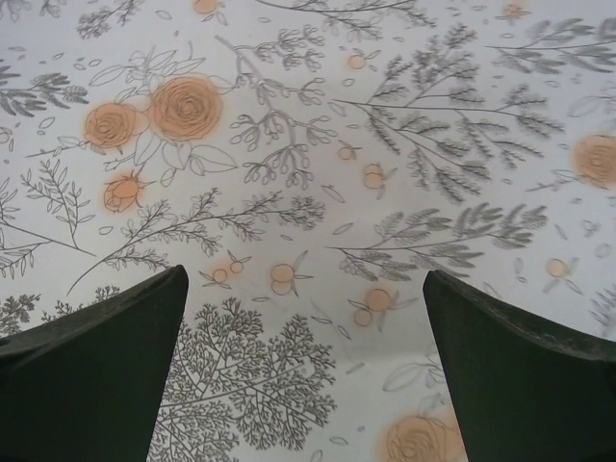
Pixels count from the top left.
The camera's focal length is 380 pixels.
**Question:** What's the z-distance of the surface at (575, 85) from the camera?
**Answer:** About 20.7 cm from the camera.

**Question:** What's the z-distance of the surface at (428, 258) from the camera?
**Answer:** About 18.7 cm from the camera.

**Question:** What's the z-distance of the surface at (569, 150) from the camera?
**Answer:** About 19.9 cm from the camera.

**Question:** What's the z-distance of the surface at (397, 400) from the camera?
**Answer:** About 17.3 cm from the camera.

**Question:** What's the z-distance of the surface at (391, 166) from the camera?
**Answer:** About 19.7 cm from the camera.

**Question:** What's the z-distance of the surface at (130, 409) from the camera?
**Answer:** About 10.3 cm from the camera.

